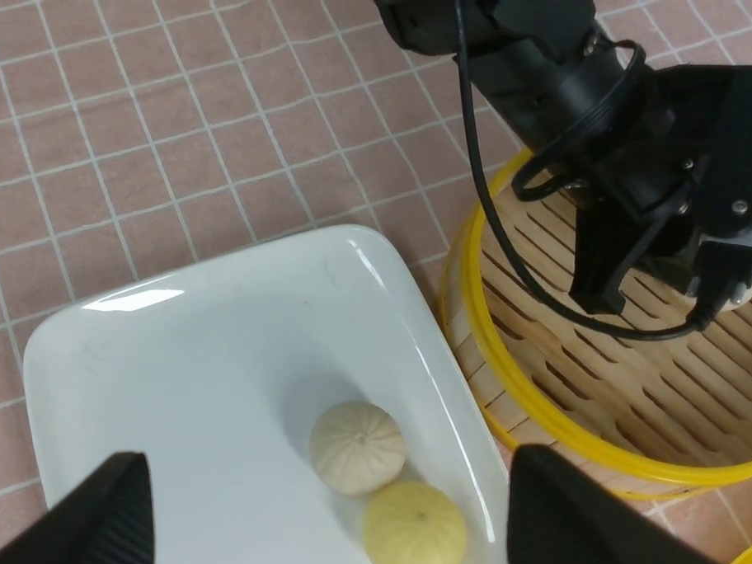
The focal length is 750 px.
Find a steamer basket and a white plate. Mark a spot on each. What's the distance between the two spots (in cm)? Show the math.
Steamer basket: pixel (676, 417), depth: about 43.4 cm
White plate: pixel (189, 369), depth: about 44.8 cm
Offset across the image: about 28.5 cm
Depth offset = 44.8 - 43.4 = 1.4 cm
Straight-line distance = sqrt(offset across the image^2 + depth offset^2) = sqrt(28.5^2 + 1.4^2) = 28.5 cm
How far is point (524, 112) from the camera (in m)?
0.331
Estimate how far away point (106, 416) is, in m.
0.433
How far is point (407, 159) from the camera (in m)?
0.524
